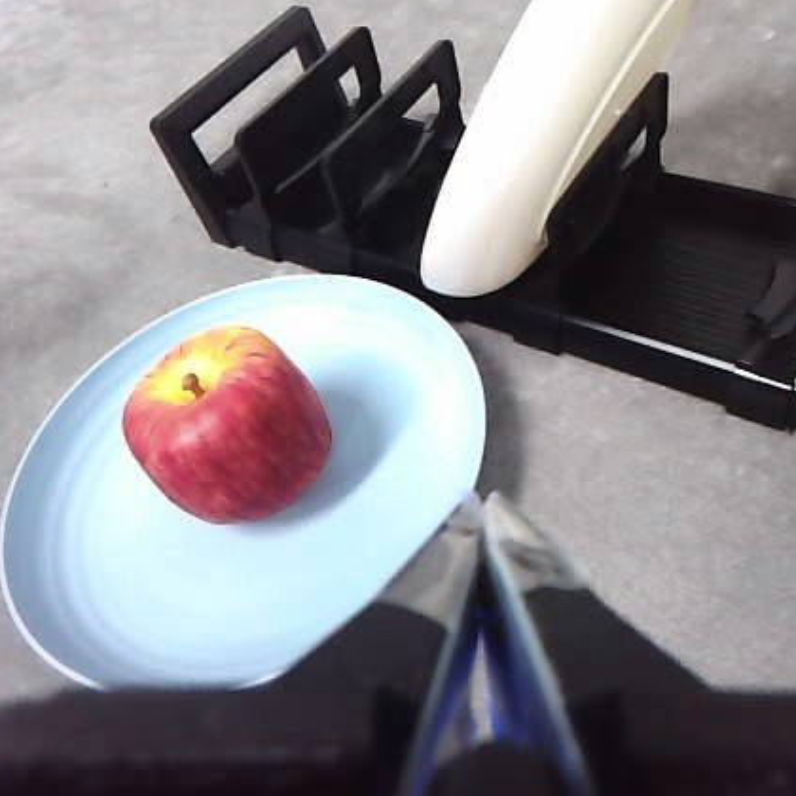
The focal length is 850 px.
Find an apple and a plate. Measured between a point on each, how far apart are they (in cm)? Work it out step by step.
Apple: pixel (228, 425), depth: about 29.9 cm
Plate: pixel (393, 379), depth: about 37.8 cm
Gap in the image plane: about 5.1 cm
Depth gap = 37.8 - 29.9 = 7.9 cm
Total distance = sqrt(gap in the image plane^2 + depth gap^2) = sqrt(5.1^2 + 7.9^2) = 9.4 cm
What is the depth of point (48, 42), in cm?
67.8
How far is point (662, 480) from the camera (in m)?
0.330
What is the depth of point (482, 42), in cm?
56.2
